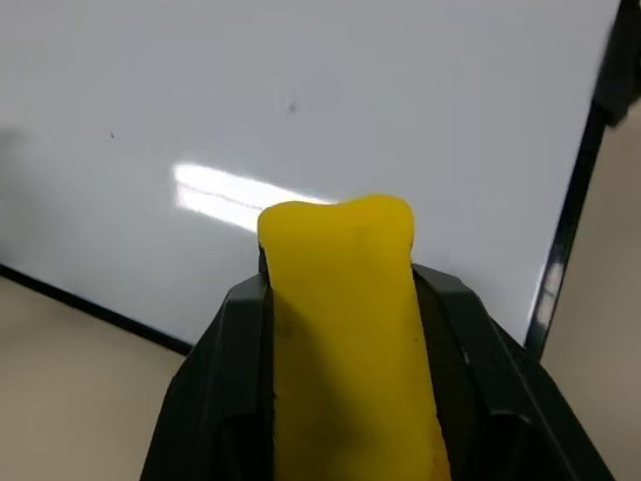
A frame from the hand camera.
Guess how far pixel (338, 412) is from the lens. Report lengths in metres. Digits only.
0.082
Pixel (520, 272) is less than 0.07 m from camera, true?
no
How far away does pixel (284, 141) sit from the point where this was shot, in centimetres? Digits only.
13.9
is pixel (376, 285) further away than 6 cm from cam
yes
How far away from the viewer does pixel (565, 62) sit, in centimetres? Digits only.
12.9
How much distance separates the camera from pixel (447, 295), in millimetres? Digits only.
83
